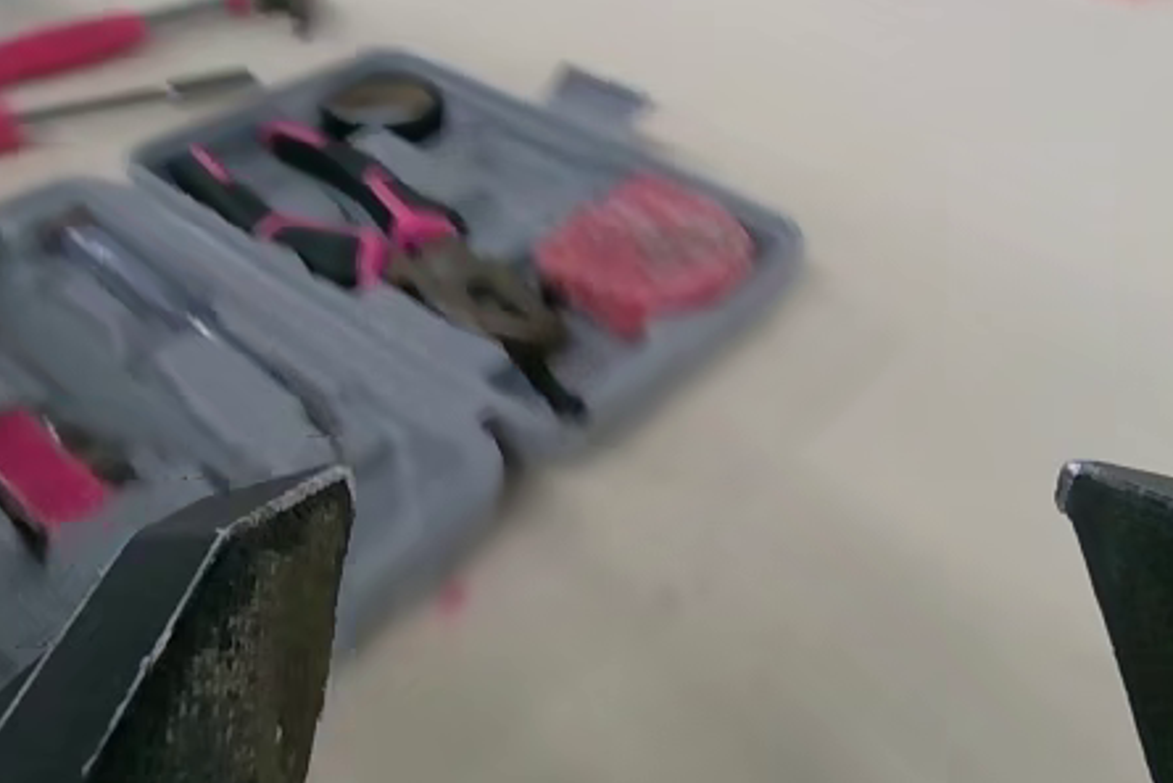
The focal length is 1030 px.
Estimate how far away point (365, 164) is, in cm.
33.9
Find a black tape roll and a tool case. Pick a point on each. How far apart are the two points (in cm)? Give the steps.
Black tape roll: pixel (383, 101), depth ~ 37.4 cm
Tool case: pixel (14, 386), depth ~ 25.3 cm
Difference across the image ~ 12.8 cm
Depth difference = 37.4 - 25.3 = 12.1 cm
Total distance = sqrt(difference across the image**2 + depth difference**2) = sqrt(12.8**2 + 12.1**2) = 17.6 cm
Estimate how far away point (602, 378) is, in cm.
26.9
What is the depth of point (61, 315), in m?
0.29
